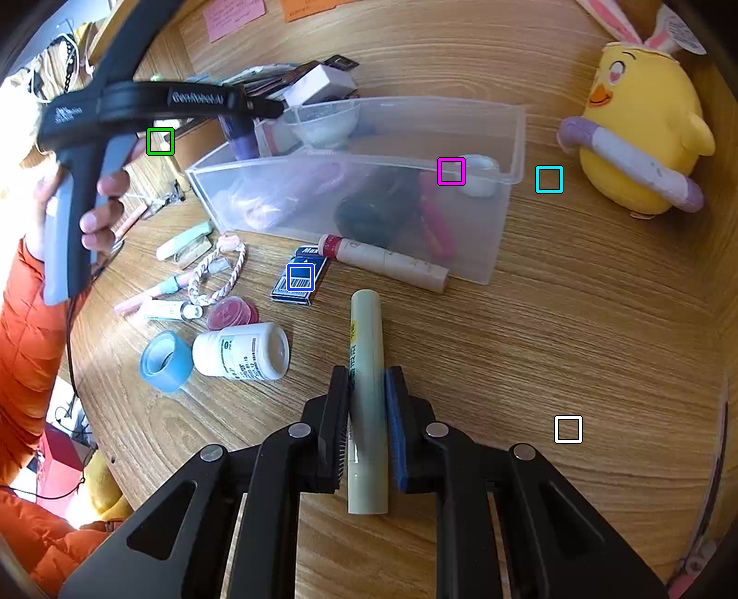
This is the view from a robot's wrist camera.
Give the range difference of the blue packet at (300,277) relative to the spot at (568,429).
8 cm
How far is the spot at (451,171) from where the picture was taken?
11 cm
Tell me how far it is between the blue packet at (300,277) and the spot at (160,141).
49 cm
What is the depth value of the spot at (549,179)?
22 cm
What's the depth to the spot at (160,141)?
37 cm
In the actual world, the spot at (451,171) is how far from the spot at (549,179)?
20 cm
